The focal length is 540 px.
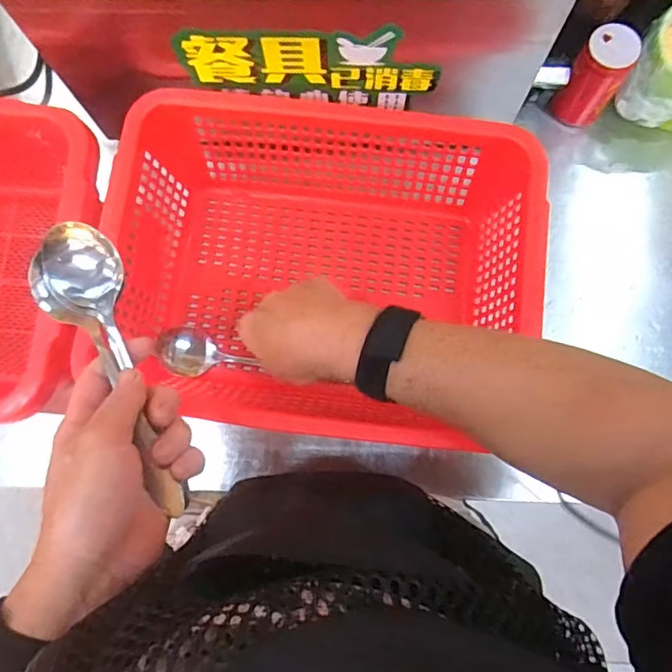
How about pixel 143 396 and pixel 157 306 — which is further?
pixel 157 306

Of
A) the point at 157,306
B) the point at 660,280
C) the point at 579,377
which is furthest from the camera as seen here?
the point at 660,280

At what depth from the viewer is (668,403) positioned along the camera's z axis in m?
0.257

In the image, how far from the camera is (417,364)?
13.04 inches

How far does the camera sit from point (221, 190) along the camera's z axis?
534 mm

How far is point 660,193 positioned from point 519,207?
0.221 meters

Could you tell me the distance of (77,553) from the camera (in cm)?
26.7

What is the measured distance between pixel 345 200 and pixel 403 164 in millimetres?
67

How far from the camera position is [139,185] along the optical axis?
45.4 cm

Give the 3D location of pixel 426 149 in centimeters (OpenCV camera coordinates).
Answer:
(7.8, -16.0, 46.6)

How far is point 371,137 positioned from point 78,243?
26.2 centimetres

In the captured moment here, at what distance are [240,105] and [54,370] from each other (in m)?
0.261

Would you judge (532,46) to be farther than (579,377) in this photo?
Yes

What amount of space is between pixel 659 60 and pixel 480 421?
15.85 inches

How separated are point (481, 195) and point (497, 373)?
249 millimetres

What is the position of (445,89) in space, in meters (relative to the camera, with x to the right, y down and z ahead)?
(0.092, -0.207, 0.455)

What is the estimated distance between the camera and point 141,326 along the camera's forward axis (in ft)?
1.515

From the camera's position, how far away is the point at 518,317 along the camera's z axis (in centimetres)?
41.8

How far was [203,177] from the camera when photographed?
0.524 m

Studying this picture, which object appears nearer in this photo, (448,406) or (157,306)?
(448,406)

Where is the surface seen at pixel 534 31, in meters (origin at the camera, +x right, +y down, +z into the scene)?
(0.143, -0.220, 0.392)

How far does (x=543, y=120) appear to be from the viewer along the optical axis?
1.903 ft

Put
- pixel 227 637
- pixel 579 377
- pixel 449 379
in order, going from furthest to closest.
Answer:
pixel 449 379, pixel 579 377, pixel 227 637
